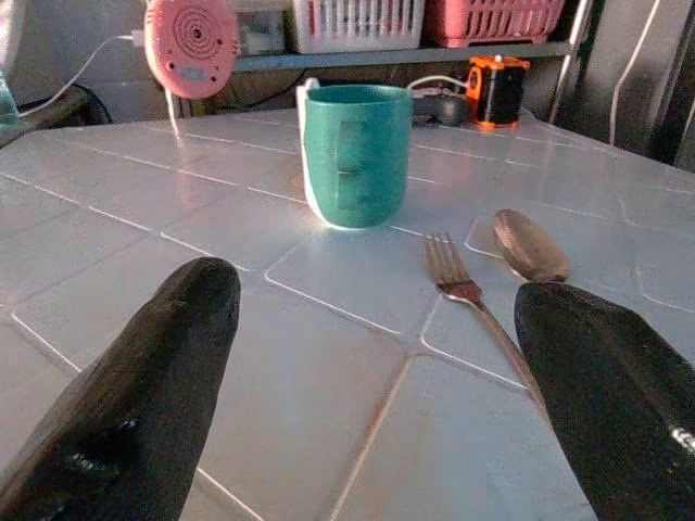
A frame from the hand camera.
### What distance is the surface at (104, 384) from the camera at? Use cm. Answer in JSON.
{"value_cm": 6.1}

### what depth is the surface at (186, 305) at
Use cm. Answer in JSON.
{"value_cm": 7.8}

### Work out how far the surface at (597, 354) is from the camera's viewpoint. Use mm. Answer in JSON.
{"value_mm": 72}

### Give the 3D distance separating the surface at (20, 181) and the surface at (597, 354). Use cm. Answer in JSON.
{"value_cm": 55.8}

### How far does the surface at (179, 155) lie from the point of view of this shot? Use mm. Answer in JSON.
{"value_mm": 527}

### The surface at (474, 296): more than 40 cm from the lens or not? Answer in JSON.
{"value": false}

